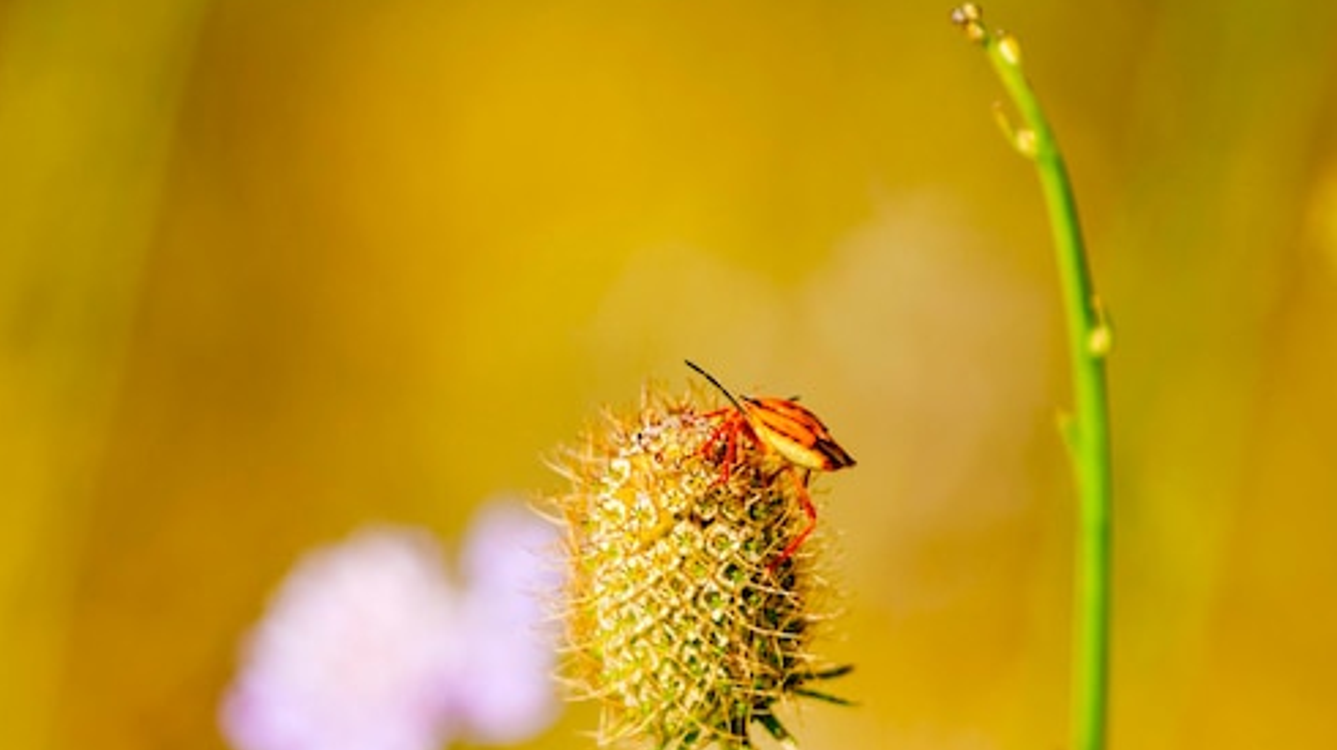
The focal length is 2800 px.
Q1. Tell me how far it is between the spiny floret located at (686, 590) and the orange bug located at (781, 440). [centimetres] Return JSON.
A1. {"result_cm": 1.1}

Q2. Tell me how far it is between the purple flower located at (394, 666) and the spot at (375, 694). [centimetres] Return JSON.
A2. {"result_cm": 0.4}

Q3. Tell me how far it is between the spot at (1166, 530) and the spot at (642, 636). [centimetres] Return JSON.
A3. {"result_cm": 16.1}

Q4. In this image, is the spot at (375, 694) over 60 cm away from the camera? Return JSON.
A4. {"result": false}

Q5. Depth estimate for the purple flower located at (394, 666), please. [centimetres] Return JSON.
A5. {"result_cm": 26.2}

